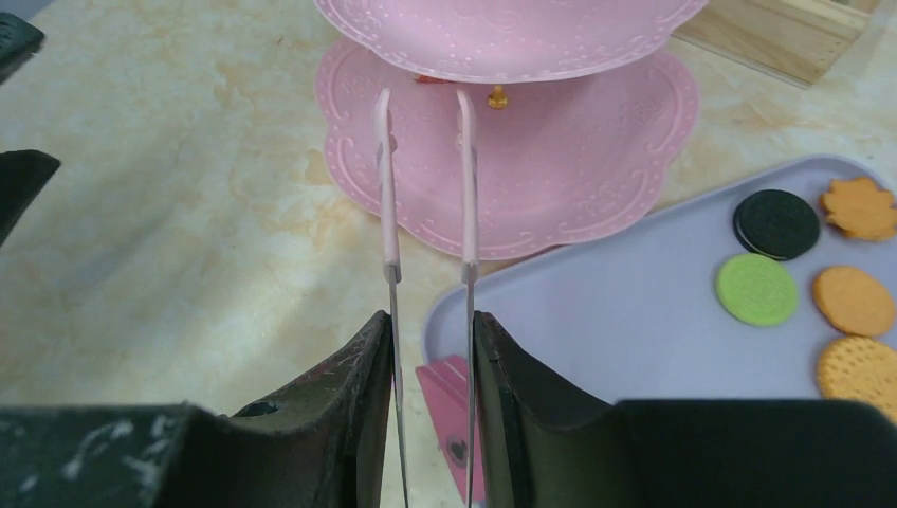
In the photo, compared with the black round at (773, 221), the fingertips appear lower.
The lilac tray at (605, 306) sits 15.9cm from the gripper's fingertips.
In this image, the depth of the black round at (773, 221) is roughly 27.8cm.
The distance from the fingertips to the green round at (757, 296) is 21.8cm.
